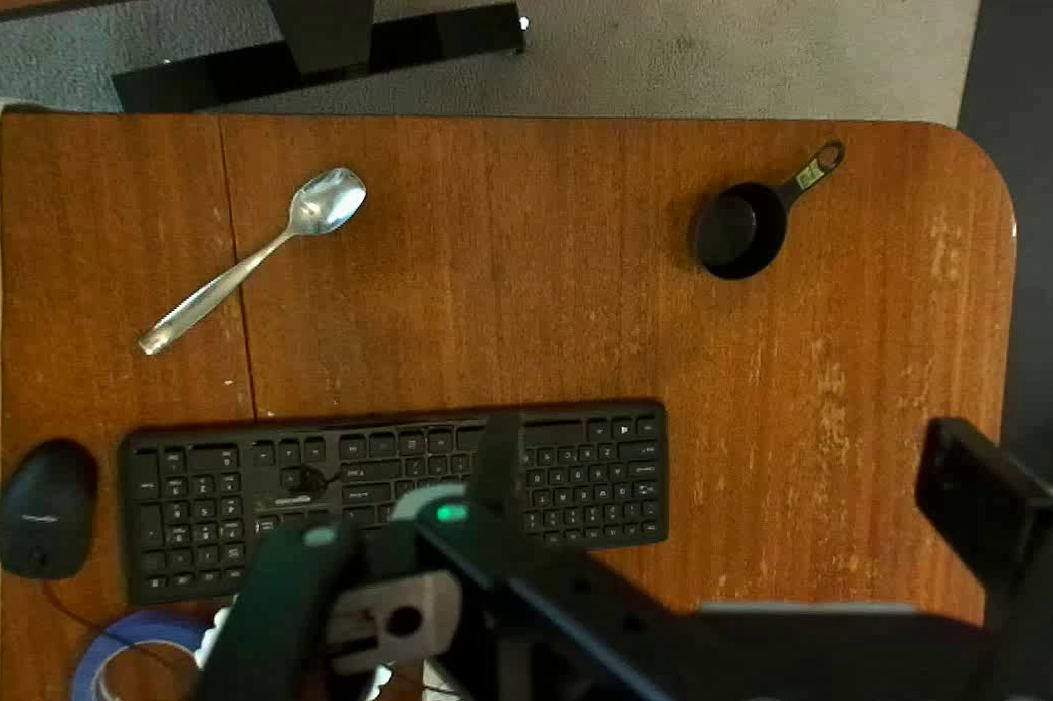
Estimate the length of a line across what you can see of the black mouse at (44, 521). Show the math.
Physical span ≈ 10.4 cm
Edges: (39, 577), (53, 440)
Apparent span = √((53 - 39)² + (577 - 440)²) = 138 px
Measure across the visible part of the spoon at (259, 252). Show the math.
Physical span ≈ 20.7 cm
Edges: (138, 343), (358, 178)
Apparent span = √((358 - 138)² + (343 - 178)²) = 275 px
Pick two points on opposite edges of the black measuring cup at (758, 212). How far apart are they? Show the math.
Physical span ≈ 16.9 cm
Edges: (704, 267), (832, 139)
Apparent span = √((832 - 704)² + (267 - 139)²) = 181 px
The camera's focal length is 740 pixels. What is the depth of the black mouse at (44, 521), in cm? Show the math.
Distance from the camera = focal length × physical span / apparent span = 740 × 10.4 / 138 = 55.8 cm
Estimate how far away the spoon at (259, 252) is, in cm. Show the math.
Distance from the camera = focal length × physical span / apparent span = 740 × 20.7 / 275 = 55.7 cm
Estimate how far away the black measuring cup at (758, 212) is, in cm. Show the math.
Distance from the camera = focal length × physical span / apparent span = 740 × 16.9 / 181 = 69.1 cm
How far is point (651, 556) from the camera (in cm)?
72.5
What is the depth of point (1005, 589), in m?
0.130
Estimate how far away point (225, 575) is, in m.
0.587
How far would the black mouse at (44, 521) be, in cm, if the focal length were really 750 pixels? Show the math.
Distance from the camera = focal length × physical span / apparent span = 750 × 10.4 / 138 = 56.5 cm
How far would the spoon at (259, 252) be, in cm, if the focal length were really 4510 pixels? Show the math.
Distance from the camera = focal length × physical span / apparent span = 4510 × 20.7 / 275 = 339.5 cm
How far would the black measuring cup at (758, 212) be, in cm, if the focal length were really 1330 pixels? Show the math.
Distance from the camera = focal length × physical span / apparent span = 1330 × 16.9 / 181 = 124.2 cm
